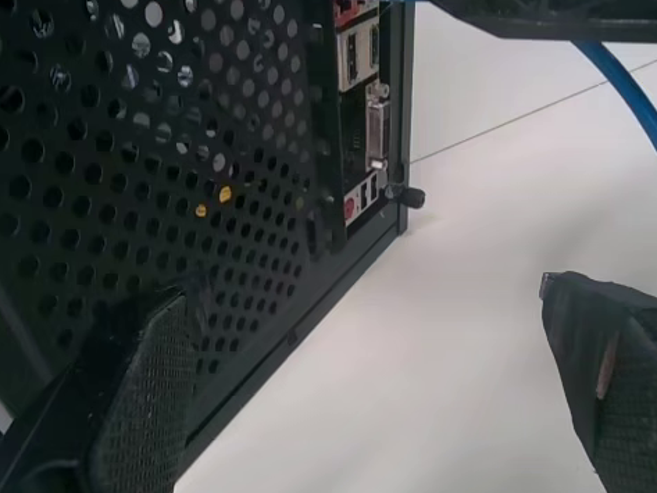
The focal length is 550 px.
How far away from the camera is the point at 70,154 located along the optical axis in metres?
0.110

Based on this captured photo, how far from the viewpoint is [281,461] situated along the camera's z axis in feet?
0.601

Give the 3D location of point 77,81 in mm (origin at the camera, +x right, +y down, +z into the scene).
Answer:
(-50, -33, 107)

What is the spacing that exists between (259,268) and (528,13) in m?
0.108

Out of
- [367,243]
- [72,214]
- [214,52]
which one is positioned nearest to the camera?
[72,214]

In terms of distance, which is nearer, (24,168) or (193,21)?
(24,168)

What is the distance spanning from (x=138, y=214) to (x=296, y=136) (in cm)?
6.5

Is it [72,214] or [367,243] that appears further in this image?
[367,243]

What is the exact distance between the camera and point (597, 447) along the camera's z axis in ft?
0.266

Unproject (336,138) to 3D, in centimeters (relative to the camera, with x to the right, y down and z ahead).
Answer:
(0.3, -3.8, 19.2)

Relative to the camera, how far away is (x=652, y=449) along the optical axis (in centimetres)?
6.8

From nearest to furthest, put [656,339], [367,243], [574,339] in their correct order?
[656,339], [574,339], [367,243]

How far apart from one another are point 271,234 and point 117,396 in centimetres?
12.2

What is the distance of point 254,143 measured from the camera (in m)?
0.161

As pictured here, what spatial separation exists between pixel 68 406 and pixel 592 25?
0.411 feet

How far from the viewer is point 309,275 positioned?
0.212 m

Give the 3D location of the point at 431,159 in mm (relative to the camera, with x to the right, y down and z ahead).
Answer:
(62, -53, 329)

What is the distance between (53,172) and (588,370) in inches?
4.07

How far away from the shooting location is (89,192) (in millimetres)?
117

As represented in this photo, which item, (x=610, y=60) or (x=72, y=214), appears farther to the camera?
(x=610, y=60)

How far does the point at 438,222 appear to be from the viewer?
283 millimetres

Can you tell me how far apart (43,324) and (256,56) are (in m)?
0.087

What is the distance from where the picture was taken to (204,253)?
15.6 cm
